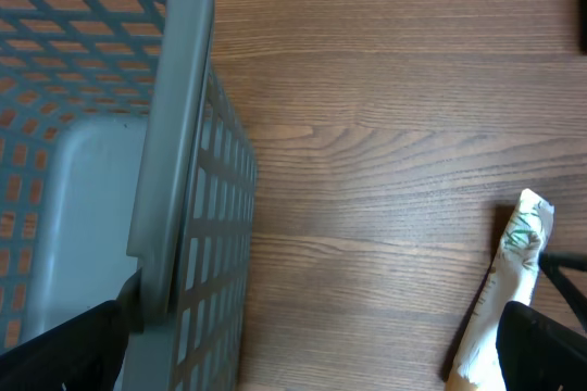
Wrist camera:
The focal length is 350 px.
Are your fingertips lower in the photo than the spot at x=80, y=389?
no
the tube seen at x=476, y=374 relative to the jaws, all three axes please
15.7 cm right, 21.6 cm down and 14.7 cm forward
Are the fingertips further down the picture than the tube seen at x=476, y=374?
no
